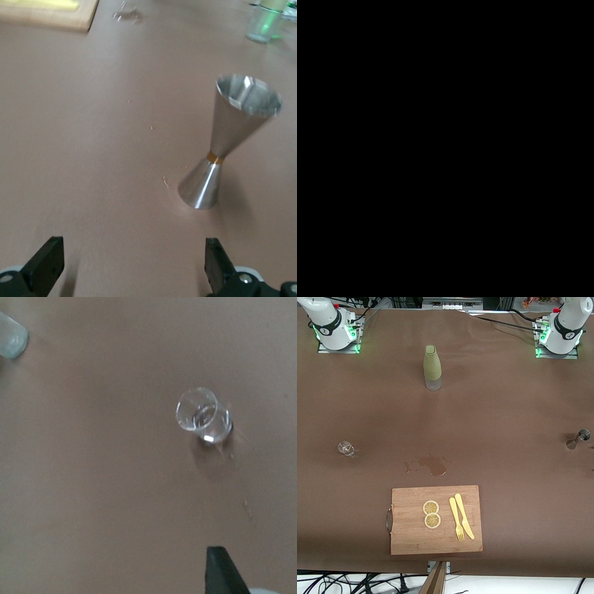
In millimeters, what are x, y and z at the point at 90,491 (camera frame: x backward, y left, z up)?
(-509, 83, -65)

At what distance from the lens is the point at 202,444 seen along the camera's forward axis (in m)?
0.441

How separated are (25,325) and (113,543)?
0.475 meters

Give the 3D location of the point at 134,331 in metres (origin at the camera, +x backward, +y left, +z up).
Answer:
(-0.544, 0.022, 0.176)

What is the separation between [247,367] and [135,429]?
0.549 feet

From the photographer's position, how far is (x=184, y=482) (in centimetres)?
44.1

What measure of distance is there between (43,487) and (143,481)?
0.179 m

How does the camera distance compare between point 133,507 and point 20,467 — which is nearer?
point 133,507

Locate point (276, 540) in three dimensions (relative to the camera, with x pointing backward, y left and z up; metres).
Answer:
(-0.376, -0.129, -0.095)

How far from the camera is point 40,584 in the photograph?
0.511m

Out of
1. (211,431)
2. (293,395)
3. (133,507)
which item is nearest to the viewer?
(293,395)

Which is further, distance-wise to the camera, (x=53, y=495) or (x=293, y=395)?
(x=53, y=495)

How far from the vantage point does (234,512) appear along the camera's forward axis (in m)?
0.403

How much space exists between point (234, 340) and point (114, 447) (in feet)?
0.704

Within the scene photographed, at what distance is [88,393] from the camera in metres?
0.558

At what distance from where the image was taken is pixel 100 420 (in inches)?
20.94

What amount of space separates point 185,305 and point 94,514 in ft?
1.060

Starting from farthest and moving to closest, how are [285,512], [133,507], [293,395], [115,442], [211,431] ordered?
[115,442], [133,507], [211,431], [293,395], [285,512]

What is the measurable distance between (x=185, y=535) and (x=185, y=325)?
28.3cm

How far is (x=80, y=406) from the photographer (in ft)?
1.838

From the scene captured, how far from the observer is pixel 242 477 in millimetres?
409

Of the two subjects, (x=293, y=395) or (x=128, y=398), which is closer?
(x=293, y=395)

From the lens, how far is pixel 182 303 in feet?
1.678
